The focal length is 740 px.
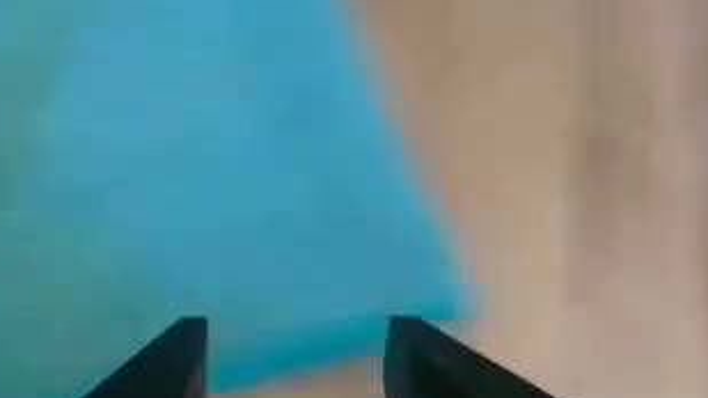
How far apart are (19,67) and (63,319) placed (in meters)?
0.059

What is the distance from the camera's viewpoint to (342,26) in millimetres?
207

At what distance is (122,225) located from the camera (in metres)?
0.153

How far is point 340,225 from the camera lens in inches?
7.08

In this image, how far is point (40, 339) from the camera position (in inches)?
5.34

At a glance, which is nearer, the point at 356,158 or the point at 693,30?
the point at 356,158

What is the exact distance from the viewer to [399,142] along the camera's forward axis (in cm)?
20.0

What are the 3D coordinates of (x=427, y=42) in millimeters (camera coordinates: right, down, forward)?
(20, -45, 221)

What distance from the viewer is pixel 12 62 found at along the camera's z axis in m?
0.156

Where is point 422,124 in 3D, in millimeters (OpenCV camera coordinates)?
(17, -20, 206)

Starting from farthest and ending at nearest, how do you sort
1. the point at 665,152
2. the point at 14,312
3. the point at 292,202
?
the point at 665,152, the point at 292,202, the point at 14,312

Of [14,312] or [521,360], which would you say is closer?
[14,312]

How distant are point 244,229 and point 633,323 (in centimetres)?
11.1

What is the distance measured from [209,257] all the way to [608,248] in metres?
0.117

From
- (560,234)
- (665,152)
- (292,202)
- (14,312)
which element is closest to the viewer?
(14,312)

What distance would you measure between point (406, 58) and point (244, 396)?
0.108m

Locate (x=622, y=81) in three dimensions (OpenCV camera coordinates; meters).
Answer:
(0.083, -0.037, 0.254)

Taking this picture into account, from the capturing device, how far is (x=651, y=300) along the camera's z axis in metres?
0.218

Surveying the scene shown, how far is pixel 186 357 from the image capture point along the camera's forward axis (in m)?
0.086

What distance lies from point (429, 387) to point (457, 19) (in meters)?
0.165

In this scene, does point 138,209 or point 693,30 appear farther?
point 693,30

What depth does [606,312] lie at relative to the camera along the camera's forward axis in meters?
0.209

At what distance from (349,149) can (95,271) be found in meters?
0.073
